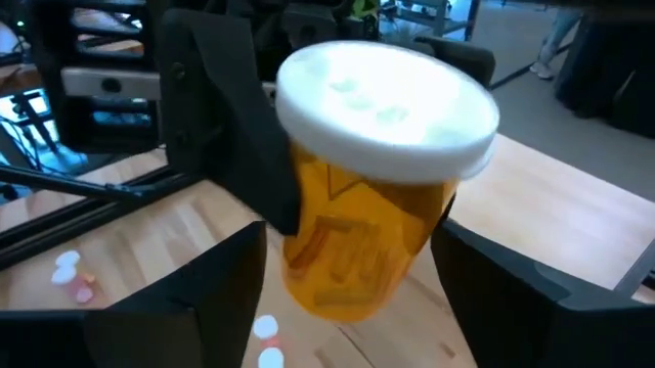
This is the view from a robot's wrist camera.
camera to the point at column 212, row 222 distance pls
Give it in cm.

Maybe 57.7 centimeters.

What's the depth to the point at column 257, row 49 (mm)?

Approximately 139 millimeters.

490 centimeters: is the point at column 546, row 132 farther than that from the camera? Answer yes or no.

no

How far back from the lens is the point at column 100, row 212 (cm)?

Close to 58.2 centimeters.

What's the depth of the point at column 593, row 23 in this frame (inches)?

Close to 83.4 inches.

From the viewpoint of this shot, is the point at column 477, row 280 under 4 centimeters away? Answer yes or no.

no

